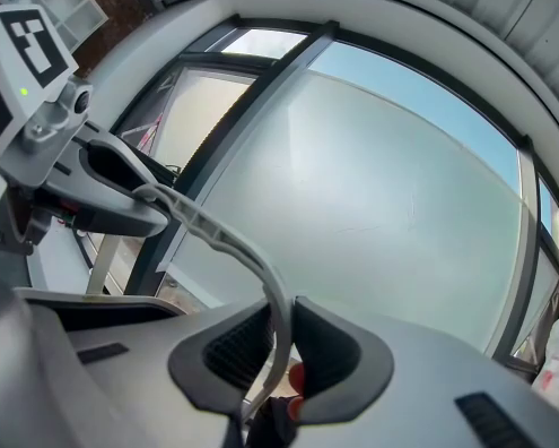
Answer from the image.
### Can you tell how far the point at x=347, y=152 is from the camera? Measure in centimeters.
64.7 cm.

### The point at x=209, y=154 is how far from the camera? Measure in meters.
0.606 m.

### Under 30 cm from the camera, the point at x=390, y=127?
No.

